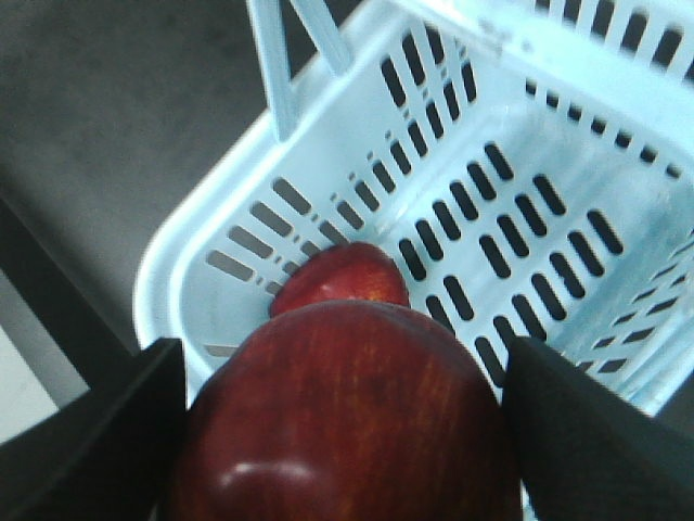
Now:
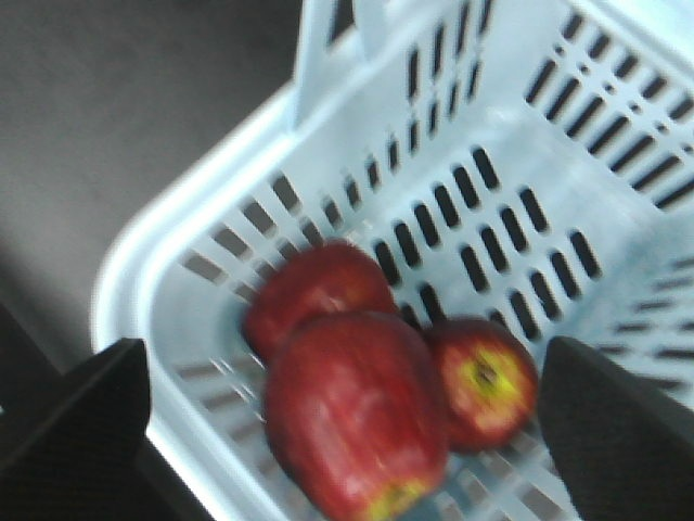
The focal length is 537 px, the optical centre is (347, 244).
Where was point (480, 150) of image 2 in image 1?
[491, 144]
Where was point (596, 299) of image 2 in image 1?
[620, 273]
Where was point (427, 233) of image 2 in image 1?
[448, 228]
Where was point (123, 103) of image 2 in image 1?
[185, 143]
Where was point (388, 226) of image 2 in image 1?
[409, 223]
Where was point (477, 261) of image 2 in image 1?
[498, 248]
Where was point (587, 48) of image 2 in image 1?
hidden
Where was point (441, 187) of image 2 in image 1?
[457, 183]
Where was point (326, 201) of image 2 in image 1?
[340, 204]
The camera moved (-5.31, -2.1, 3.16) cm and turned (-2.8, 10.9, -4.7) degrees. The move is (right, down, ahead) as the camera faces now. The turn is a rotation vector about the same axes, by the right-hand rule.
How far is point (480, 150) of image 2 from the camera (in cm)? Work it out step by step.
Match in image 1: (491, 144)
Lens distortion: small
Corrected for the turn = (491, 144) rotated by (2.8, -10.9, 4.7) degrees = (395, 128)
Shift in x = 395 − 480 = -85 px
Pixels from centre = 395 − 347 = 48 px
Depth = (focal length × move right − pixels from centre × move ahead) ÷ shift = (537 × (-5.31) − 48 × 3.16) ÷ (-85) = (-2851.47 − 151.68) ÷ (-85) = -3003.15 ÷ (-85) = 35.3 cm
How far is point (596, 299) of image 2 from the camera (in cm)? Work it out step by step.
Match in image 1: (620, 273)
Lens distortion: small
Corrected for the turn = (620, 273) rotated by (2.8, -10.9, 4.7) degrees = (499, 262)
Shift in x = 499 − 596 = -97 px
Pixels from centre = 499 − 347 = 152 px
Depth = (focal length × move right − pixels from centre × move ahead) ÷ shift = (537 × (-5.31) − 152 × 3.16) ÷ (-97) = (-2851.47 − 480.32) ÷ (-97) = -3331.79 ÷ (-97) = 34.3 cm
